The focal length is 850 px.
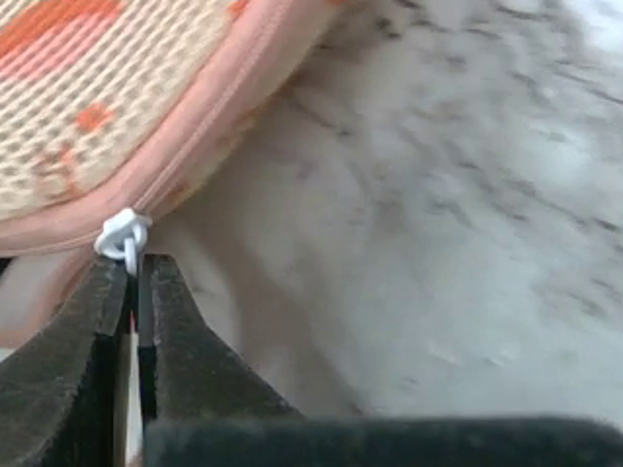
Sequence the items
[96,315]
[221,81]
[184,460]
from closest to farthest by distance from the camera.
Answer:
[184,460] < [96,315] < [221,81]

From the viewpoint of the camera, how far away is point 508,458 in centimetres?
3.5

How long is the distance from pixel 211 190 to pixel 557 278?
3.15 inches

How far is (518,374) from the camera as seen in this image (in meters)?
0.16

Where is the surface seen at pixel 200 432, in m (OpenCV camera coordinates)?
(-0.005, 0.008, 0.034)

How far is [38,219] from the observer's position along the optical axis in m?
0.13

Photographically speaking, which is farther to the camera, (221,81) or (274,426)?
(221,81)

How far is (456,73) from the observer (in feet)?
0.57

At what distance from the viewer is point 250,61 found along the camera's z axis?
0.13m

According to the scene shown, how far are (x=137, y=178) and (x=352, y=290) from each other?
0.06m

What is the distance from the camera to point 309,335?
18.1cm

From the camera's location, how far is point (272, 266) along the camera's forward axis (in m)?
0.19

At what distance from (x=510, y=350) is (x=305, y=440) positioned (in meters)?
0.13

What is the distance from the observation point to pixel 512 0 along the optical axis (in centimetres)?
17.2

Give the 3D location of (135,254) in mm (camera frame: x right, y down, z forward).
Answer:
(-28, 3, 134)

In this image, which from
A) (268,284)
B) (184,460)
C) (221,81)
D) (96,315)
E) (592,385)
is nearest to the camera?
(184,460)

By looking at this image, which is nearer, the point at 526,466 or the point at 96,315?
the point at 526,466

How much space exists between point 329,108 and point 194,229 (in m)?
0.04

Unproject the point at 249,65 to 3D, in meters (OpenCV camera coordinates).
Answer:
(-0.010, -0.026, 0.132)

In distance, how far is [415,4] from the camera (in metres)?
0.18

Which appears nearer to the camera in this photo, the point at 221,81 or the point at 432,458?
the point at 432,458

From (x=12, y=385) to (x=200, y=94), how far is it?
6.0 centimetres
